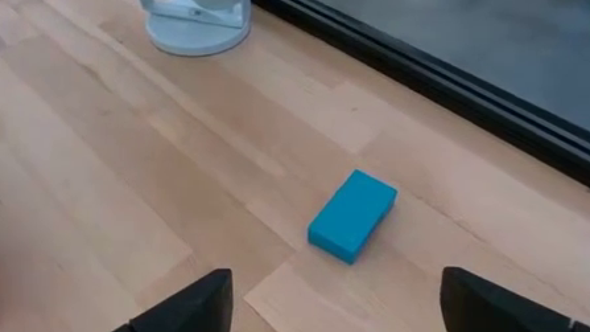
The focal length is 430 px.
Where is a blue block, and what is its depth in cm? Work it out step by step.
Location: (343, 225)
Edges: (331, 201), (372, 229)
Size in pixels = √((372 - 331)² + (229 - 201)²) = 50 px
Physical size ≈ 3.4 cm
Depth = focal length · physical size / size in pixels = 430 · 3.4 / 50 = 29.2 cm
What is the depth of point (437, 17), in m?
2.028
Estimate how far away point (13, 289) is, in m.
0.263
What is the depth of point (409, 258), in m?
0.281
